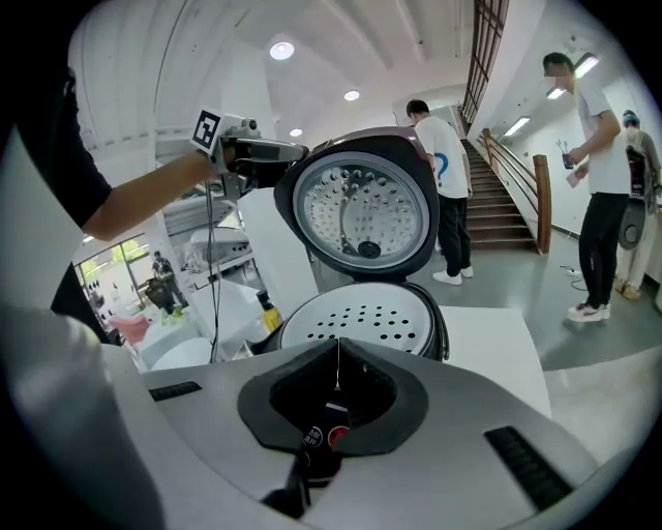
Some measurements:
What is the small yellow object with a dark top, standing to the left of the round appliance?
A yellow bottle

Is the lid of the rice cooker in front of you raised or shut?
It is raised.

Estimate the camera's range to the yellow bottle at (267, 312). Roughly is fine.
41 cm

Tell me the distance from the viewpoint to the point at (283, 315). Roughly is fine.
98 cm

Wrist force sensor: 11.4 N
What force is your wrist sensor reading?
11.4 N

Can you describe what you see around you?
I'm facing an open rice cooker with a perforated white tray inside, and someone's arm reaches in from the left with a gripper-like device at the raised lid. Several people stand in the bright room behind it, near a wooden staircase. A yellow bottle stands just left of the cooker.

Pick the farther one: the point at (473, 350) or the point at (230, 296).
the point at (230, 296)

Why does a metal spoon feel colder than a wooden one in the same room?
Metal conducts heat away from your hand faster than wood does.

